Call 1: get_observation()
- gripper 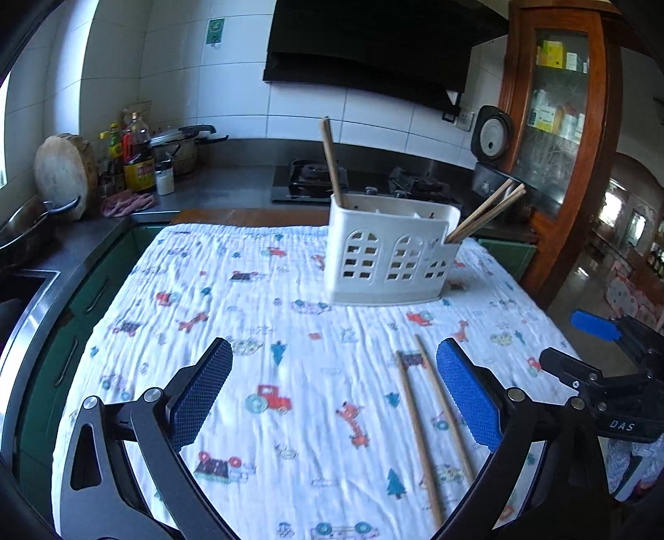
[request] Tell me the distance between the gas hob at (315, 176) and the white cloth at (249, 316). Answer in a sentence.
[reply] Measured in 3D, the distance from the gas hob at (315, 176) to the white cloth at (249, 316) is 64.2 centimetres.
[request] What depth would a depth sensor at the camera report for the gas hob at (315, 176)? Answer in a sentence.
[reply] The z-distance from the camera to the gas hob at (315, 176) is 83.8 centimetres.
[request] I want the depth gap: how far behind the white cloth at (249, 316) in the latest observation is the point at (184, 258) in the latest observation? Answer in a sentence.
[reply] Compared with the white cloth at (249, 316) in the latest observation, the point at (184, 258) in the latest observation is farther from the lens by 8.2 centimetres.
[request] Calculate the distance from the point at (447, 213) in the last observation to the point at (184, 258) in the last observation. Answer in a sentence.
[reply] The point at (447, 213) in the last observation and the point at (184, 258) in the last observation are 45.4 centimetres apart.
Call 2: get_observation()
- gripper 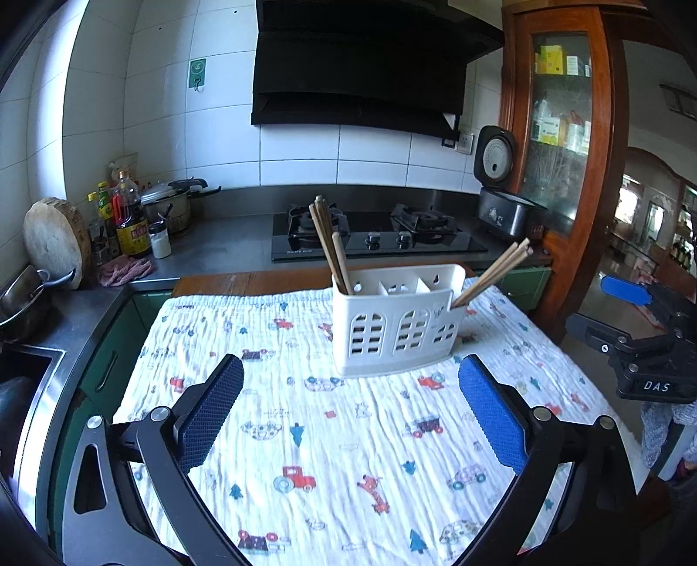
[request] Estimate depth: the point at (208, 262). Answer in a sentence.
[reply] The distance between the camera and the point at (208, 262) comes out to 68.2 centimetres.
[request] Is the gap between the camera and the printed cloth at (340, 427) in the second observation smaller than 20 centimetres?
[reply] No.
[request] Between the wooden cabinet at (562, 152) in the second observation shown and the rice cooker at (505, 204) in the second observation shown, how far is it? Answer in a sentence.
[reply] A string stretched from the rice cooker at (505, 204) in the second observation shown to the wooden cabinet at (562, 152) in the second observation shown would measure 44.5 centimetres.
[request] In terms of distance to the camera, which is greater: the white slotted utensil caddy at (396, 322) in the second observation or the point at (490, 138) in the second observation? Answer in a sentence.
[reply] For the white slotted utensil caddy at (396, 322) in the second observation versus the point at (490, 138) in the second observation, the deeper object is the point at (490, 138) in the second observation.
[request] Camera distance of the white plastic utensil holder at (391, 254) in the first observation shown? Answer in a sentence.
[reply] In camera coordinates, the white plastic utensil holder at (391, 254) in the first observation shown has a depth of 32.4 centimetres.
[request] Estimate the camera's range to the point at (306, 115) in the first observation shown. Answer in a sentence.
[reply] Relative to the camera, the point at (306, 115) in the first observation shown sits at a depth of 96.3 centimetres.
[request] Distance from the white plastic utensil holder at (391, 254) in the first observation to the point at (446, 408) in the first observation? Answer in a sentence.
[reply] The direct distance between the point at (446, 408) in the first observation and the white plastic utensil holder at (391, 254) in the first observation works out to 20.1 centimetres.
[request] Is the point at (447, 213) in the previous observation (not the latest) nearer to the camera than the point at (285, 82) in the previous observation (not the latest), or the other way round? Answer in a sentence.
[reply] The nearer to the camera, of the point at (285, 82) in the previous observation (not the latest) and the point at (447, 213) in the previous observation (not the latest), is the point at (447, 213) in the previous observation (not the latest).
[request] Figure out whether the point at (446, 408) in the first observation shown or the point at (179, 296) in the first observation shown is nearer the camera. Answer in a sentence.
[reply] The point at (179, 296) in the first observation shown and the point at (446, 408) in the first observation shown differ in depth, and the closer of them is the point at (446, 408) in the first observation shown.
